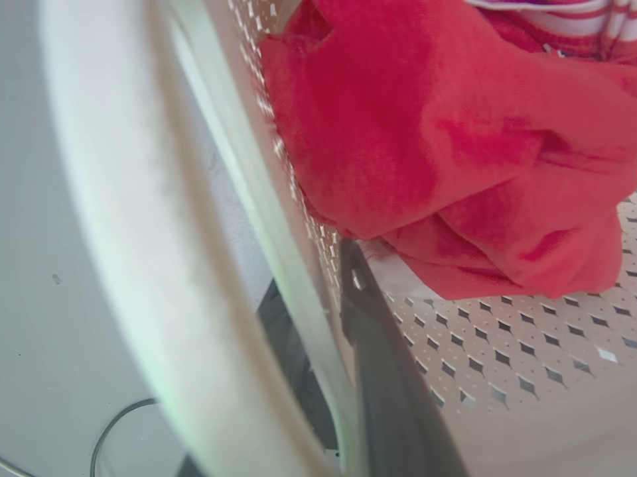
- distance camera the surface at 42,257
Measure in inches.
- 16.0 inches
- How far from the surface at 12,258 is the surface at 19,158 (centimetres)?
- 12.4 centimetres
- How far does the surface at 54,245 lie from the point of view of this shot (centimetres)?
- 40.5 centimetres
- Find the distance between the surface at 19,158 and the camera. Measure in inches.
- 15.3 inches
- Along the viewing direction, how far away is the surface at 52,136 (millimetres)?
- 375 millimetres
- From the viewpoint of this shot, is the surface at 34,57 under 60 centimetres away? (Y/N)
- Y
